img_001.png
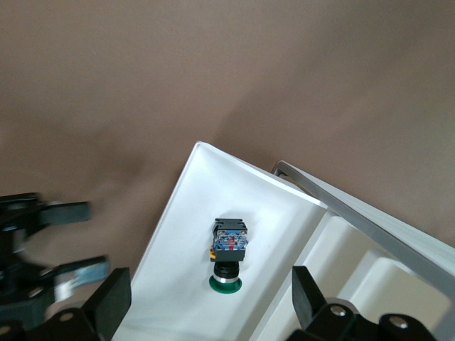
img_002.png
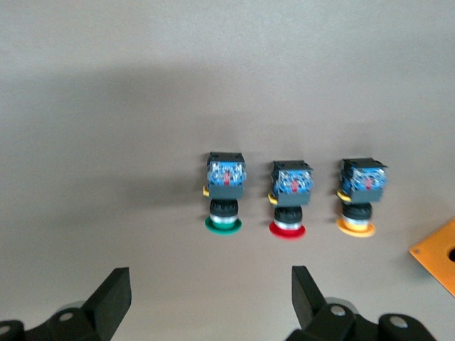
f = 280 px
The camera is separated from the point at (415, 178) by 297 mm.
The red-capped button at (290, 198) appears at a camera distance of 267 mm.
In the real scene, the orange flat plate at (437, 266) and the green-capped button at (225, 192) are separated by 255 mm, point to point.
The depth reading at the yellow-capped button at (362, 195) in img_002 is 270 mm.
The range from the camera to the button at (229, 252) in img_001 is 301 mm.
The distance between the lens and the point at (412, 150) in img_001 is 424 mm.
